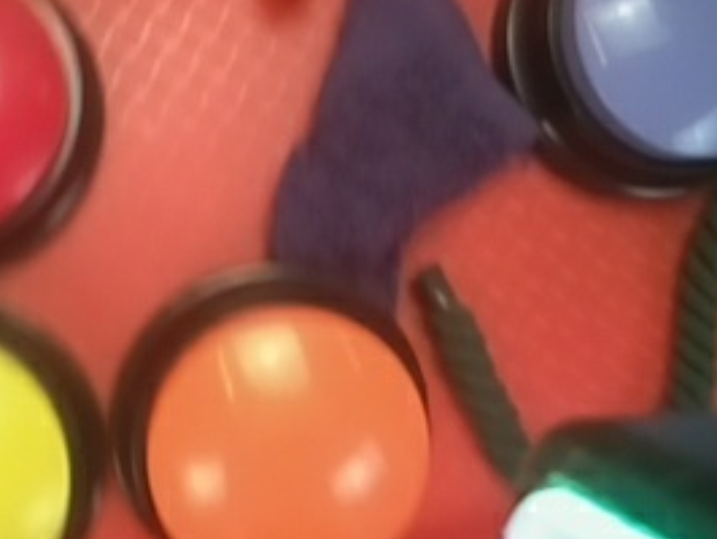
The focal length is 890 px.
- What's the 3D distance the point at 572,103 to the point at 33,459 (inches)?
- I'd say 6.7in.
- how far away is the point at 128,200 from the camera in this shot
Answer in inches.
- Around 9.7in.
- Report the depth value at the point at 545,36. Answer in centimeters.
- Roughly 25.3cm from the viewpoint.
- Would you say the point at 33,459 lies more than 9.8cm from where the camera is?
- Yes.
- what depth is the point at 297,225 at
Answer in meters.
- Depth: 0.240m.
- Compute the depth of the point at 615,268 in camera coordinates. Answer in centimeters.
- I'd estimate 28.0cm.
